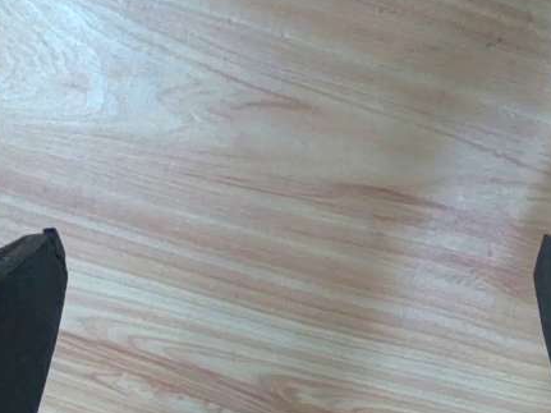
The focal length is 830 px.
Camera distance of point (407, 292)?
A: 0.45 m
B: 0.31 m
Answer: B
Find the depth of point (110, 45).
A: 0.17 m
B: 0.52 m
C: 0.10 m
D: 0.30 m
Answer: D
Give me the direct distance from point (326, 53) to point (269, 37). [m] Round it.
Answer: 0.02 m
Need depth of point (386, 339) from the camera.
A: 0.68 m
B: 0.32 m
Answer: B
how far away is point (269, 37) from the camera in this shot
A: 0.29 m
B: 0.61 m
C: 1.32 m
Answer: A
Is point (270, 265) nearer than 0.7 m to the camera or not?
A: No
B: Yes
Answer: B
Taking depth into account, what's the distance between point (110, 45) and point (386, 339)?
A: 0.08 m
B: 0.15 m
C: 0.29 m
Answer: B
